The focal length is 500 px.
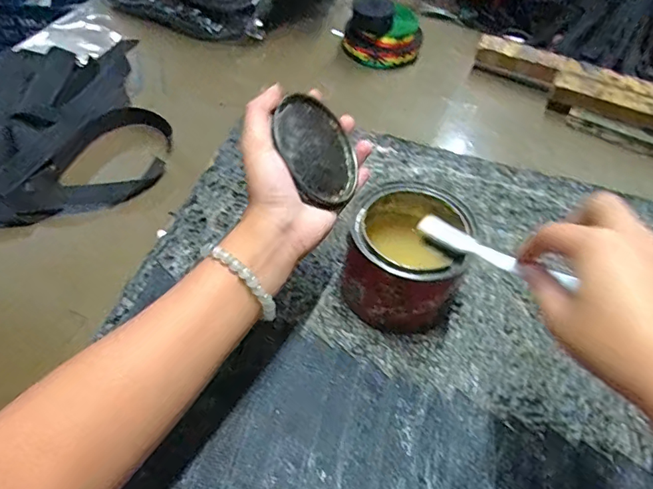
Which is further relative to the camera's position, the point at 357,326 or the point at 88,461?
the point at 357,326

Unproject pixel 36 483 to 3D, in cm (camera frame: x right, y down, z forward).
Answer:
(-13.9, 11.5, 23.8)

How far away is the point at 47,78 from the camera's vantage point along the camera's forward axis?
589 millimetres

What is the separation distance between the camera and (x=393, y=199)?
462 mm

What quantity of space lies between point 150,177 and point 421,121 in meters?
0.348

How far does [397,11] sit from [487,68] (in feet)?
0.520

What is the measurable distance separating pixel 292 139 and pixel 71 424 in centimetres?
23.5

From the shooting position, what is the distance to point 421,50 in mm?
754

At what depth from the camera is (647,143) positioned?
0.636 m

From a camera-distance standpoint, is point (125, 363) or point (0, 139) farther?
point (0, 139)

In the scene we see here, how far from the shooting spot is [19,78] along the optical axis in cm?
57.5

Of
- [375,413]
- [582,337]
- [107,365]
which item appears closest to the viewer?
[582,337]

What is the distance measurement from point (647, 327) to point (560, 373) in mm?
217

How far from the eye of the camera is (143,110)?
61.7 centimetres

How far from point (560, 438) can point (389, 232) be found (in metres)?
0.218

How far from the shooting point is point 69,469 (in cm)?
24.8

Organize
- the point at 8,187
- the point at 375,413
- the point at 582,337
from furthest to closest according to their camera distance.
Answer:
the point at 8,187 > the point at 375,413 > the point at 582,337

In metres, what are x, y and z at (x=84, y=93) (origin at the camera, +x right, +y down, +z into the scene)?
(-0.295, -0.184, 0.603)

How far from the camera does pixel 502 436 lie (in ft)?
1.259

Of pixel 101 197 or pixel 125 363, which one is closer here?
pixel 125 363

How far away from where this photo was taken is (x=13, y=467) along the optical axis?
0.778 ft

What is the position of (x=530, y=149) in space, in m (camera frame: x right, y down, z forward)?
(0.261, -0.121, 0.632)

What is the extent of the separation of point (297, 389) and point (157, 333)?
139 millimetres
